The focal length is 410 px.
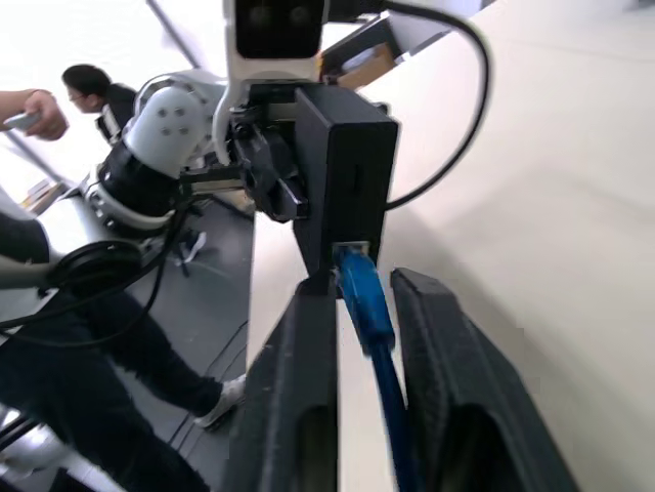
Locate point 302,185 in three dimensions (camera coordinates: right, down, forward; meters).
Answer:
(-0.006, -0.019, 0.127)

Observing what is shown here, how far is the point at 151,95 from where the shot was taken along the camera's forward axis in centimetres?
25.5

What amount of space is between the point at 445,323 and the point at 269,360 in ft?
0.100

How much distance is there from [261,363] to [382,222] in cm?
6.3

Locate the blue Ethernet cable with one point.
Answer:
(363, 306)

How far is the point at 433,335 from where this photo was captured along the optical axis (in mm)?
67

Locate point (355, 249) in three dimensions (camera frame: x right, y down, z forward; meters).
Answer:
(0.010, 0.001, 0.117)

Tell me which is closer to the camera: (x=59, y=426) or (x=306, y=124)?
(x=306, y=124)

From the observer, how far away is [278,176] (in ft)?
0.430

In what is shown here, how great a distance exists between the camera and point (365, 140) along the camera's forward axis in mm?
103

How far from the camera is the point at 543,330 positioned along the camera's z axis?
20.4cm

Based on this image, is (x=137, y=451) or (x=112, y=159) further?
(x=137, y=451)

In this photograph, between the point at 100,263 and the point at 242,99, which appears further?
the point at 100,263

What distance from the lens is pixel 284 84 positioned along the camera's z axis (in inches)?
6.97

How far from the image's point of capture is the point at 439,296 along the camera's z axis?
77 mm

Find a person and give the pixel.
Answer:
(73,88)

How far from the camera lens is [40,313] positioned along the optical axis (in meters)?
0.276

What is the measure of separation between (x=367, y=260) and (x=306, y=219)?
28 mm
